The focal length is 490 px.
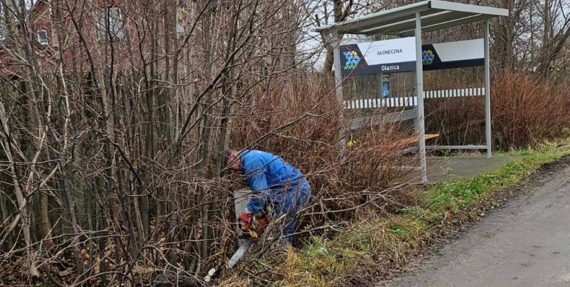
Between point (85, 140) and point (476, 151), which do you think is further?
point (476, 151)

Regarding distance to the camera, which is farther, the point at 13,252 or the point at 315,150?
the point at 315,150

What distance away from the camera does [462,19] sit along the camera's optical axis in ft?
29.2

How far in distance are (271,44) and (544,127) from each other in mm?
8500

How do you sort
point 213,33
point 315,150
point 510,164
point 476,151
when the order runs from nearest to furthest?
point 213,33 → point 315,150 → point 510,164 → point 476,151

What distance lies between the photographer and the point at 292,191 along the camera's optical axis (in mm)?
4598

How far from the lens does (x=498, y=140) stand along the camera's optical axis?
1068 cm

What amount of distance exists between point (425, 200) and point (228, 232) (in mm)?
2984

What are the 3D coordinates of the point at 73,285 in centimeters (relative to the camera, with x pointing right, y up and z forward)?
(-159, -107, 368)

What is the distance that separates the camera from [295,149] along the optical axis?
17.9ft

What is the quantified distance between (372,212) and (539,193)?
3.18 metres

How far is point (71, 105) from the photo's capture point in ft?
13.4

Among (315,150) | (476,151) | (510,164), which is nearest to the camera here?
(315,150)

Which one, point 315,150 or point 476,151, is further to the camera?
point 476,151

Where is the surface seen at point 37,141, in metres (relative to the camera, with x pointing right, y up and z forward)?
(-2.06, 0.01, 4.07)

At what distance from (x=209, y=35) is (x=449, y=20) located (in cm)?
603

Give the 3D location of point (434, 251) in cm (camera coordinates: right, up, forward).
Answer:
(157, -113, 512)

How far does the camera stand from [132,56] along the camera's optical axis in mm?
4059

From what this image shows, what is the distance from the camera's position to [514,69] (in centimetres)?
1328

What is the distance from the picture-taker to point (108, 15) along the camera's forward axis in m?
3.69

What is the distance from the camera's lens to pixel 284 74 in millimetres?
4594

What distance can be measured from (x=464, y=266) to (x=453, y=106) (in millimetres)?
6569

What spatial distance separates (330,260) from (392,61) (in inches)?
156
